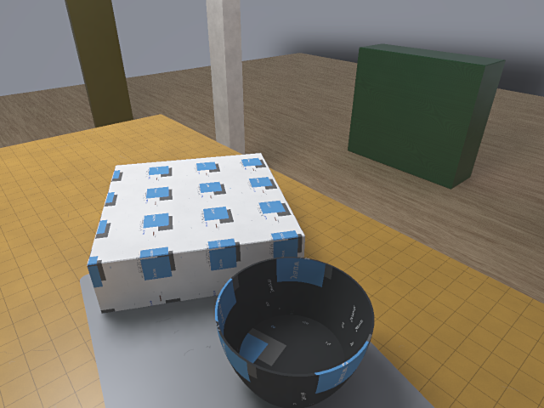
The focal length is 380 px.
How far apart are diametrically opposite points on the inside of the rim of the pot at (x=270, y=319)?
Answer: ~12 cm
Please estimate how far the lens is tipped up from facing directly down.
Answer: ~60 deg
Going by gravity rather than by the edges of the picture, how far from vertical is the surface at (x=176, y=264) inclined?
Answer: ~0 deg
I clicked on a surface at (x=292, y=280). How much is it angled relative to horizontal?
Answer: ~78 deg
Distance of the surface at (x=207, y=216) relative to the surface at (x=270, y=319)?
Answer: ~13 cm
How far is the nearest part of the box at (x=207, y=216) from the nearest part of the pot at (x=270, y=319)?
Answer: ~3 cm
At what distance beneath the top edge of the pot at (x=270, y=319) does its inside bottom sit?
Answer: ~6 cm
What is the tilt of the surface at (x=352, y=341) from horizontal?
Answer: ~70 deg
